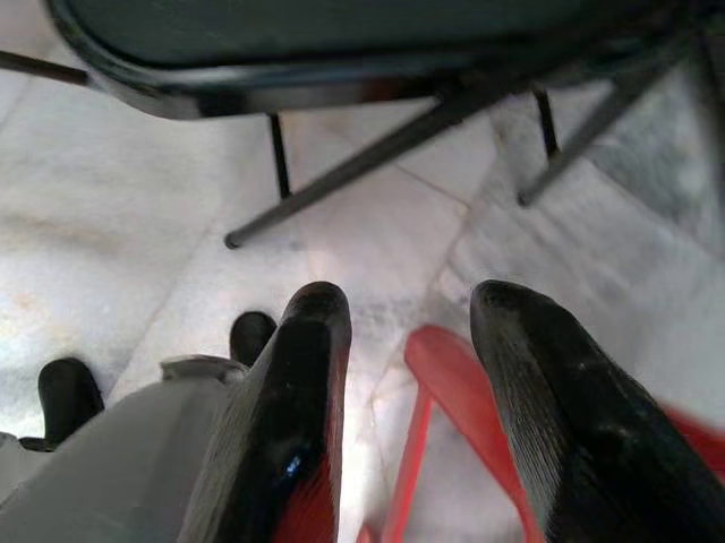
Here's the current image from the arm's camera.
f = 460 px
### Give the depth of the spot at pixel (199, 24) relative to the camera.
9.3 in

### How far back from the lens is the spot at pixel (469, 206)?
27.0 in

### Compare the depth of the spot at pixel (80, 405) and the spot at pixel (660, 136). Which is farther?
the spot at pixel (660, 136)

### Please tell me the depth of the spot at pixel (202, 209) as seen from the camera.
25.6 in

### What's the depth to the spot at pixel (219, 225)?
25.7 in

### How much is the distance from the spot at pixel (199, 24) to the spot at pixel (80, 405)?
21.7 in

